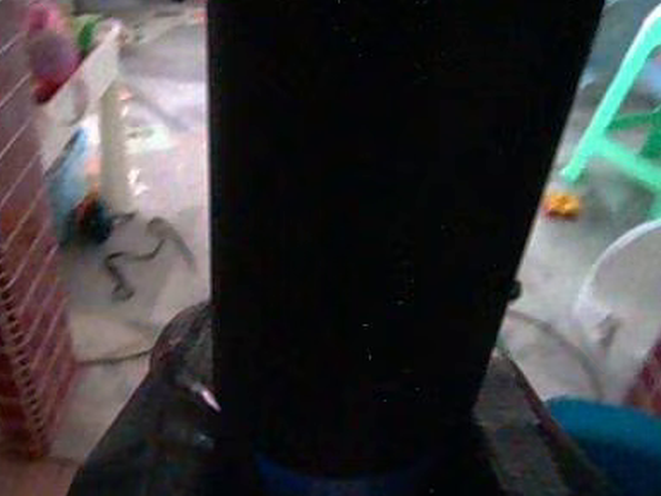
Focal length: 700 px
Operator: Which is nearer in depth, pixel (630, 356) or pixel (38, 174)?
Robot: pixel (38, 174)
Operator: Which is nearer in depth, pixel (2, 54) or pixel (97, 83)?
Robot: pixel (2, 54)
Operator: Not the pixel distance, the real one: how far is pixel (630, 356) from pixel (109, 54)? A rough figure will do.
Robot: roughly 101cm
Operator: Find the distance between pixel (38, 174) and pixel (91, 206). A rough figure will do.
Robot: roughly 55cm
